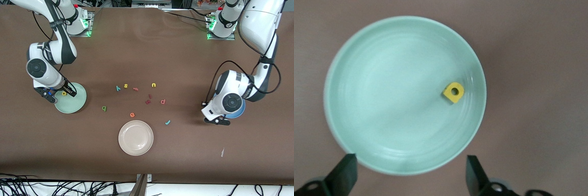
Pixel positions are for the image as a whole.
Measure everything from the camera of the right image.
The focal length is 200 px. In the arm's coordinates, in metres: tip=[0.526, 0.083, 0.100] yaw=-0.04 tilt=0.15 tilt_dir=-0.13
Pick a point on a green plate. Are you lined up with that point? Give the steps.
Green plate: at (363, 118)
Going straight down, the gripper lands at: (405, 122)
Error right in the image ≈ -0.053 m
Error up in the image ≈ 0.010 m
Image right, in the arm's axes = (cos(yaw), sin(yaw)) = (cos(-0.04), sin(-0.04)) = (0.999, -0.040)
Image up, in the arm's axes = (-sin(yaw), cos(yaw)) = (0.040, 0.999)
Move = error right · image right + error up · image up = -0.053 · (0.999, -0.040) + 0.010 · (0.040, 0.999) = (-0.053, 0.012) m
New position = tip + move = (0.526, 0.083) + (-0.053, 0.012) = (0.473, 0.095) m
Length of the move = √((-0.053)² + 0.012²) = 0.054 m
Lined up (within 0.02 m)? 0.054 ≥ 0.02, so no
